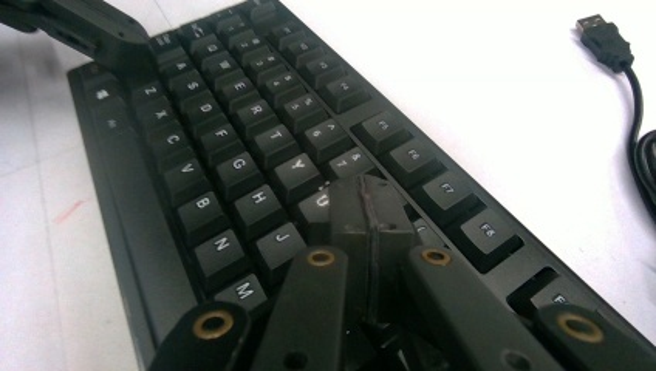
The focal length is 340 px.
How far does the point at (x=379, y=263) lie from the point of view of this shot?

0.076 m

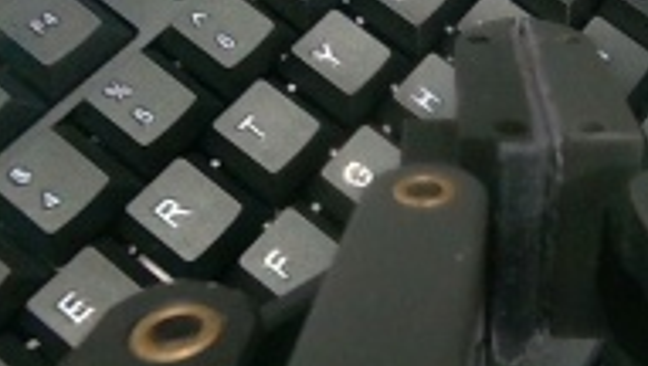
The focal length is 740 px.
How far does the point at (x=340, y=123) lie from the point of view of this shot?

0.131 m

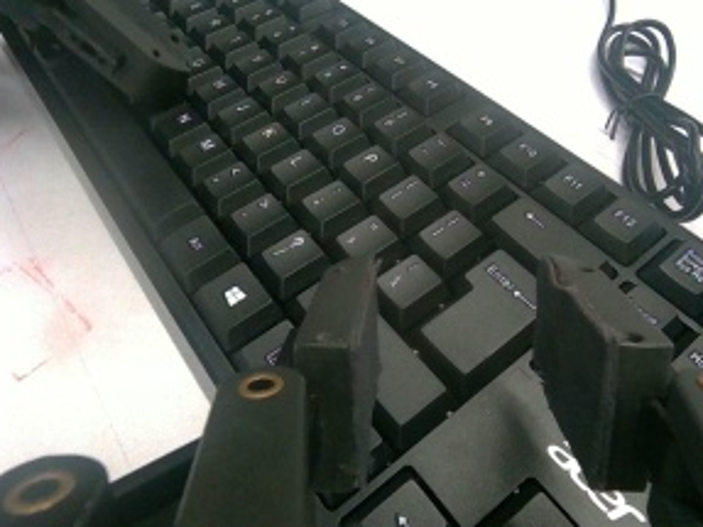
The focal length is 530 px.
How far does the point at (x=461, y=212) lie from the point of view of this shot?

0.156 m

